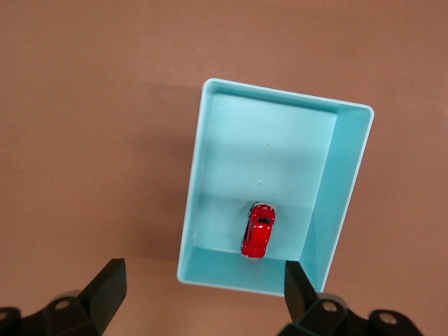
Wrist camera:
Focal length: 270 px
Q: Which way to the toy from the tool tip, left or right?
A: right
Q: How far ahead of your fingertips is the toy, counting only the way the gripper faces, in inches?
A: 12.0
